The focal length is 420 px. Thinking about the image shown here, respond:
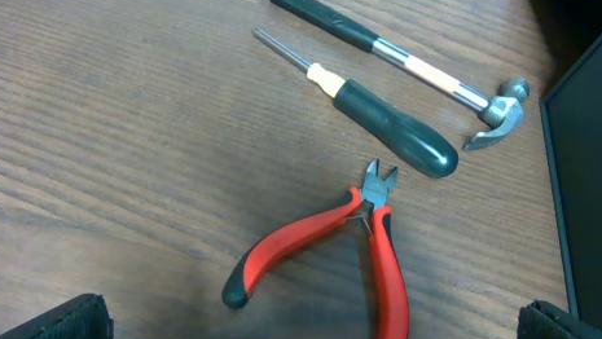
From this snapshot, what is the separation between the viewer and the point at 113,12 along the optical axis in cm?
26.3

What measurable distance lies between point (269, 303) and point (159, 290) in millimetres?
47

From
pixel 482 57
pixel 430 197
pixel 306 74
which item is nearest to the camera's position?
pixel 430 197

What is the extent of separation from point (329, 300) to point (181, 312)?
0.064 metres

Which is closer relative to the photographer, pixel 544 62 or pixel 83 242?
pixel 83 242

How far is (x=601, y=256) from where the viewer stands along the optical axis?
0.190m

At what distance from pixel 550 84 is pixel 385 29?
0.401ft

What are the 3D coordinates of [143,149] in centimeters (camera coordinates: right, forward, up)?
(-8.0, 21.6, 1.0)

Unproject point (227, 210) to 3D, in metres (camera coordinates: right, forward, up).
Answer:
(-0.036, 0.205, -0.020)

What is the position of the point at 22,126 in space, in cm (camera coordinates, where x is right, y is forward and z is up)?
(-13.9, 21.4, 2.2)

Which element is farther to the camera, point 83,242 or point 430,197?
point 430,197

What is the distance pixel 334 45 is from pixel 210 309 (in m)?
0.180

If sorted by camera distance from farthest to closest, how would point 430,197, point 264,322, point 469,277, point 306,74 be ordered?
point 306,74, point 430,197, point 469,277, point 264,322

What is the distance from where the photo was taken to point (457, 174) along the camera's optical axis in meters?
0.234

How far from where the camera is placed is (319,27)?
28.2 centimetres

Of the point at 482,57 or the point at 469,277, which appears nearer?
the point at 469,277

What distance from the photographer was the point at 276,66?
0.847 feet

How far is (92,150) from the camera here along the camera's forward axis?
0.212m

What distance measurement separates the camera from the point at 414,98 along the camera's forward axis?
260 mm

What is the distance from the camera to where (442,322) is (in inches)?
7.44

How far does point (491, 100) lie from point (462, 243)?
9.6 centimetres

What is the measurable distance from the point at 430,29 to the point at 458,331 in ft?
0.683

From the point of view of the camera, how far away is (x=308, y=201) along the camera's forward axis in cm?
21.3
